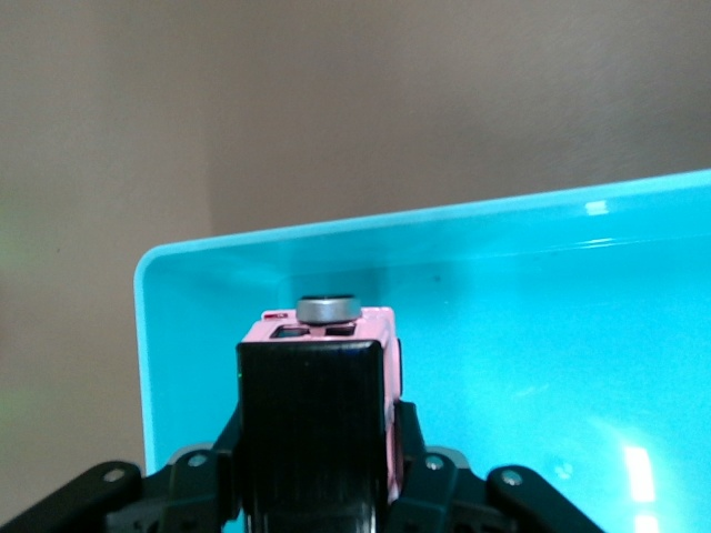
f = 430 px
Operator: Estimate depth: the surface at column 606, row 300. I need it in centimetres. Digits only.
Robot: 21.0
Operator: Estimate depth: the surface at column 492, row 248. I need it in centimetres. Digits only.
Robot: 20.9
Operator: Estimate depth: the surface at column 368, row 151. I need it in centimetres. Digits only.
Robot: 24.9
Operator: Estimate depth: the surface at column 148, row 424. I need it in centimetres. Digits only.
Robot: 17.3
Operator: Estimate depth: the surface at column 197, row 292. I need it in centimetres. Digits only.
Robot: 20.4
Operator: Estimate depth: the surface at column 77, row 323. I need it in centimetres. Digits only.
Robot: 31.4
